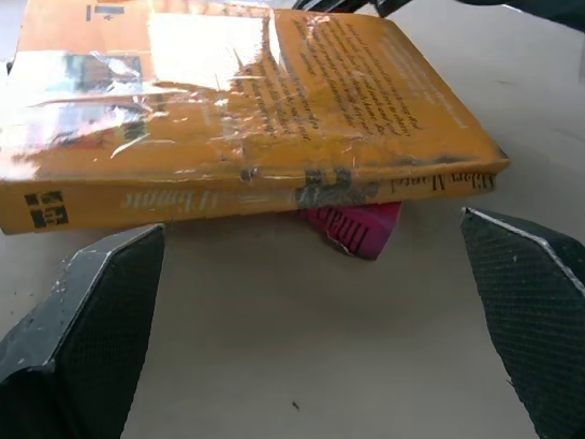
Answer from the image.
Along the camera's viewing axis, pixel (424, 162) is 18.9 cm out.
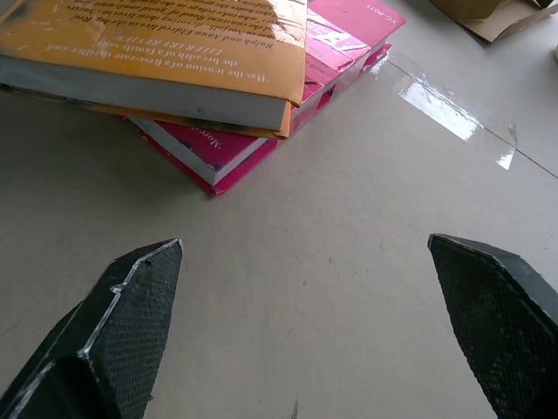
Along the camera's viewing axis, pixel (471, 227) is 22.0 cm out.
